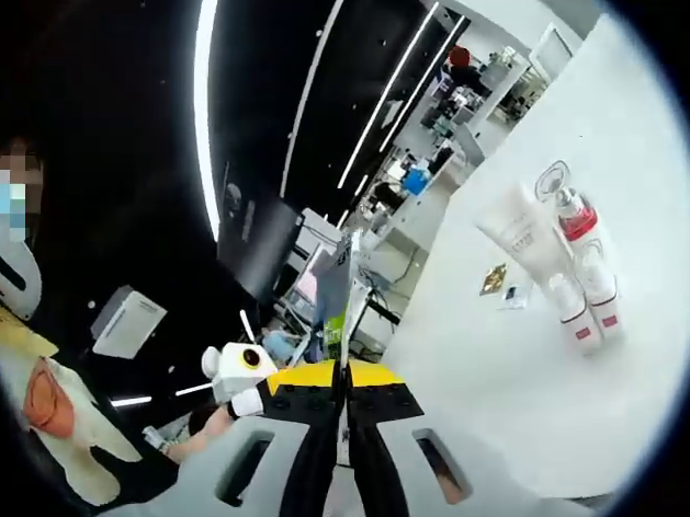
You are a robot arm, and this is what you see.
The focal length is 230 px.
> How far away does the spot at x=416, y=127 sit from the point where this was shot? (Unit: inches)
The depth is 186.3 in.
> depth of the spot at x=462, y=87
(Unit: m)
Close to 3.126 m.
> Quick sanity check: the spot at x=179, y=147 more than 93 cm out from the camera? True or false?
true
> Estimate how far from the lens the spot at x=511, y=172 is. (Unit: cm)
Estimated at 56.3 cm.
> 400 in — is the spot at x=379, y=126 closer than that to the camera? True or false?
true
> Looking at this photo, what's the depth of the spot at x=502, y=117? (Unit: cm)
Roughly 214.0 cm from the viewpoint.
